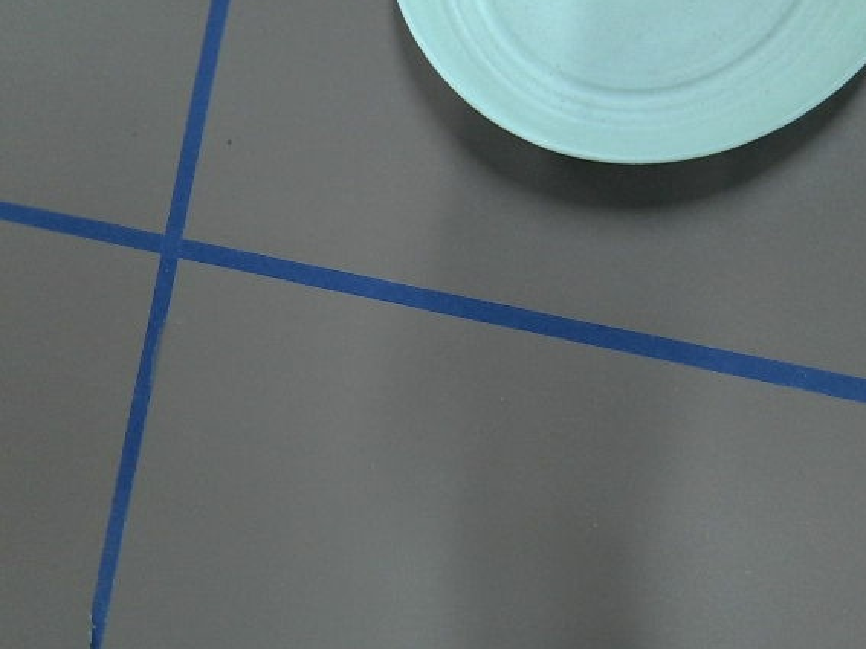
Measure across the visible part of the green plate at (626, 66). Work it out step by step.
Real span ~ 17.3 cm
Edges: (434, 65), (862, 65)
Span in pixels = 862 - 434 = 428 px
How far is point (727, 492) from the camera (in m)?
0.316
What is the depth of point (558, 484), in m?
0.330
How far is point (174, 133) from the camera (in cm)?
36.4
